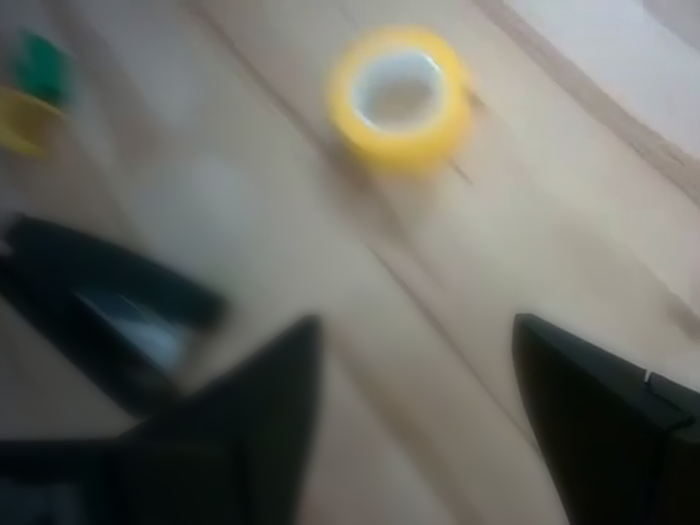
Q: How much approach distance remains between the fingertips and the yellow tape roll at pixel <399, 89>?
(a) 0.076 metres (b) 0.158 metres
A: (b)
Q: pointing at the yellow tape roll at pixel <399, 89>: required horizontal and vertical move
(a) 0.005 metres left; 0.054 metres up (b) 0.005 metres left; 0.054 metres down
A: (a)
